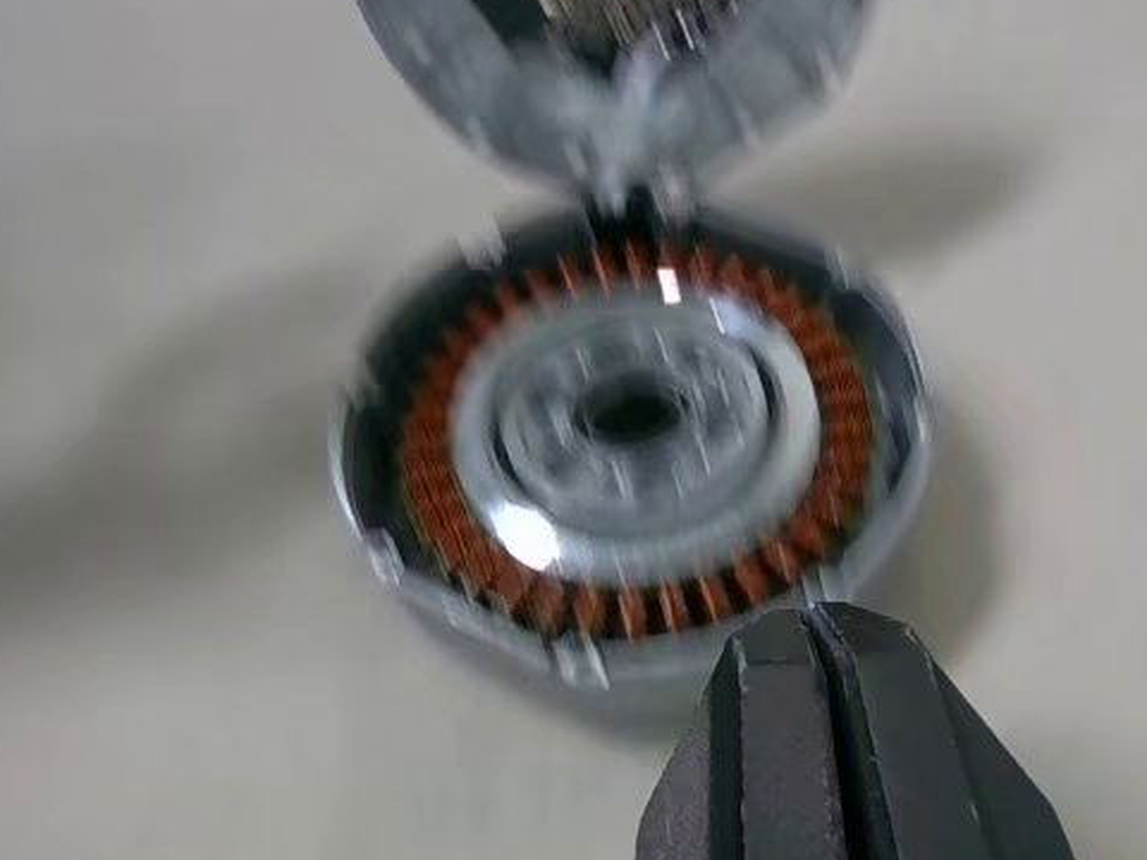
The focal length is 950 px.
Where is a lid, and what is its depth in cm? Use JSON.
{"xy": [605, 77], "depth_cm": 16.6}
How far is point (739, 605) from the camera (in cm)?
14.2
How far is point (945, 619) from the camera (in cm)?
16.0
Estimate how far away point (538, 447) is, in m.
0.156
